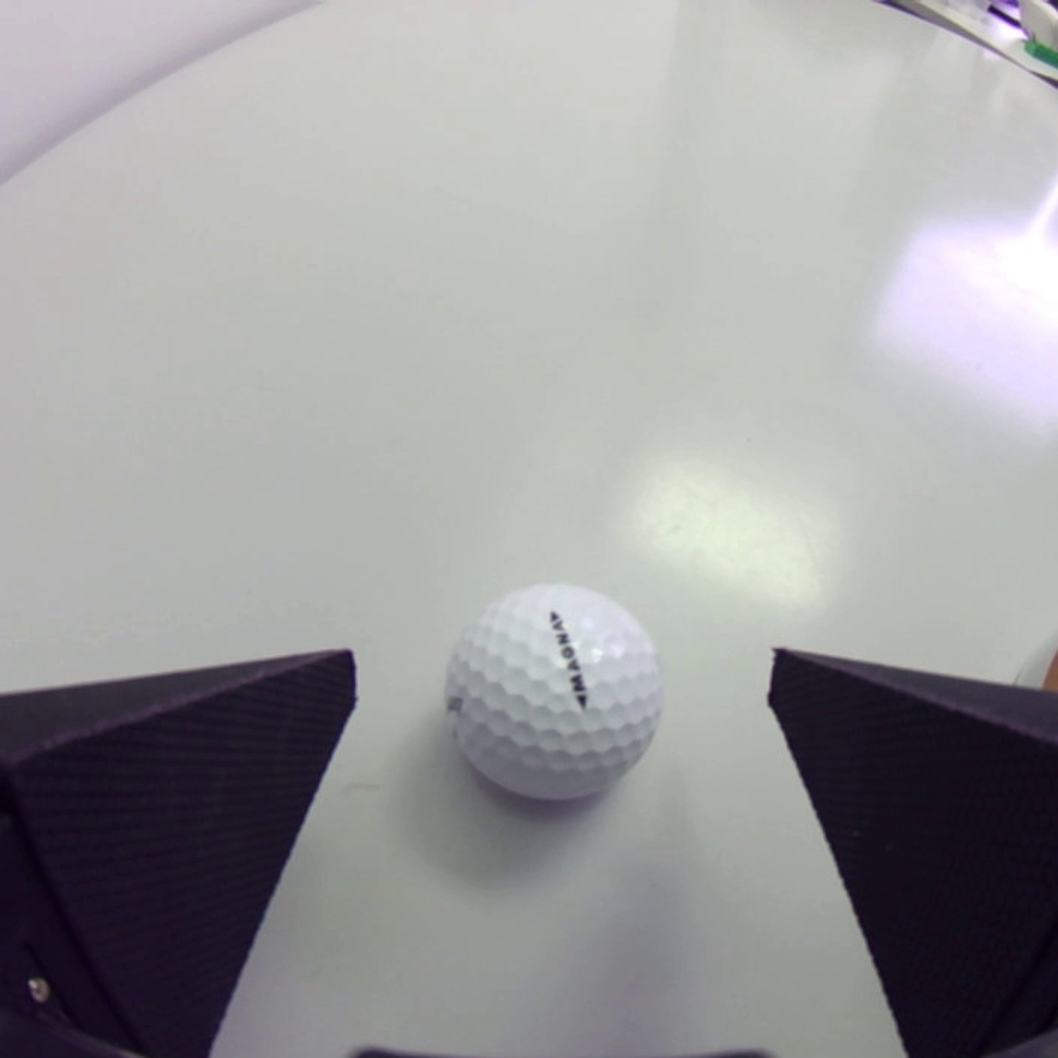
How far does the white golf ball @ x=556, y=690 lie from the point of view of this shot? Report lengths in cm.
Maybe 11 cm.
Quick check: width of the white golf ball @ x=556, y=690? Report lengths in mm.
41 mm or so.
